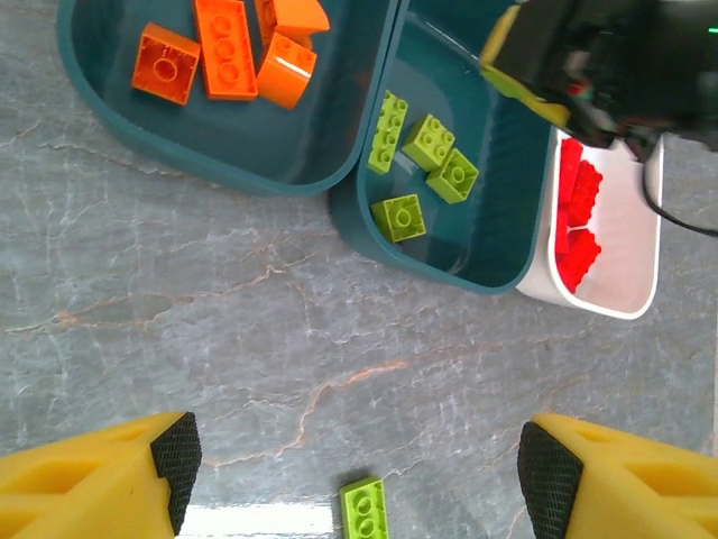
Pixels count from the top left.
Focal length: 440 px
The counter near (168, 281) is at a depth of 10.9in.
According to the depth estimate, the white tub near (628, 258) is 17.7in from the camera.
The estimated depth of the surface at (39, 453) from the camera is 2.7in.
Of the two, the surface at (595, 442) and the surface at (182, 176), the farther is the surface at (182, 176).
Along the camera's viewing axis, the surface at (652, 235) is 17.2in out.
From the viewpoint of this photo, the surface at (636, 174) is 18.2in away.
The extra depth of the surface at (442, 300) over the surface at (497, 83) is 3.7in.
